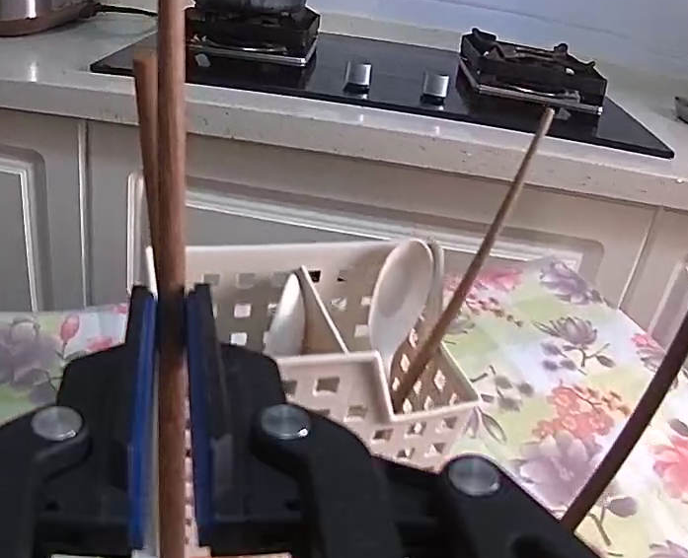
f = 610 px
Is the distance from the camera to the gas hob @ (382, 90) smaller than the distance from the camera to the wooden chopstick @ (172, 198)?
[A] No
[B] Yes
[A] No

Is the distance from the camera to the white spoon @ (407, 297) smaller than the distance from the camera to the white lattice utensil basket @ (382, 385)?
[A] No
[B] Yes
[A] No

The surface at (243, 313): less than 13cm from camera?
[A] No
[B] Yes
[A] No

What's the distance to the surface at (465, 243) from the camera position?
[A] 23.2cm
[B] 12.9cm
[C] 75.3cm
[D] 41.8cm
[C] 75.3cm

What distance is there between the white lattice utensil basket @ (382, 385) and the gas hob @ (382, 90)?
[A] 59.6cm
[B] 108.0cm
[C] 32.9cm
[A] 59.6cm

